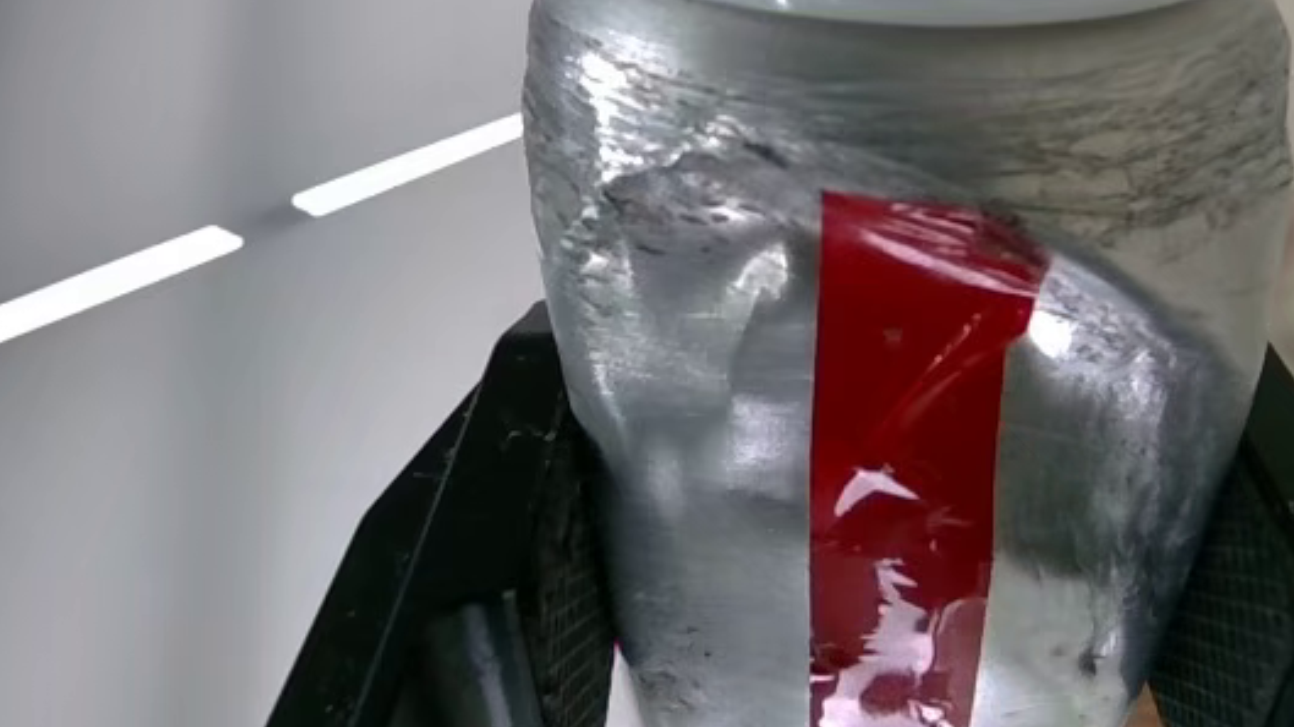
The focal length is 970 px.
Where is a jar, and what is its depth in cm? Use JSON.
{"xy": [901, 375], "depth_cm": 5.7}
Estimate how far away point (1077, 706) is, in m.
0.072
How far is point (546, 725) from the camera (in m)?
0.065
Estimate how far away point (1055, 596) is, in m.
0.065
